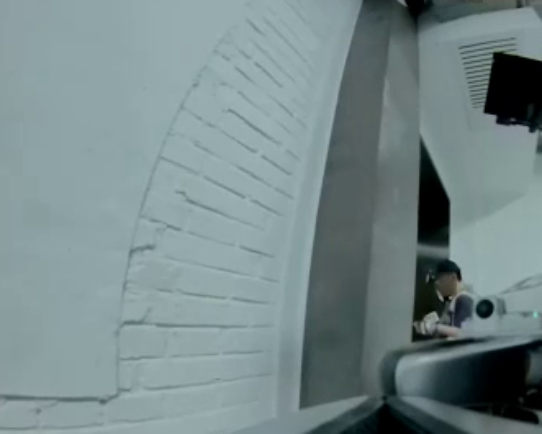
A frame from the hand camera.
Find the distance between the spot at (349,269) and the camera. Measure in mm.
620 millimeters
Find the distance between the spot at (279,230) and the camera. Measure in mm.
710 millimeters
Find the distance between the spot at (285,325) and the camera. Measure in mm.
649 millimeters
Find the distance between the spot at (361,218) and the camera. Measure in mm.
651 millimeters
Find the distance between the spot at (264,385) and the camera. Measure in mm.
575 millimeters
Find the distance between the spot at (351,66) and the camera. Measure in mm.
972 millimeters
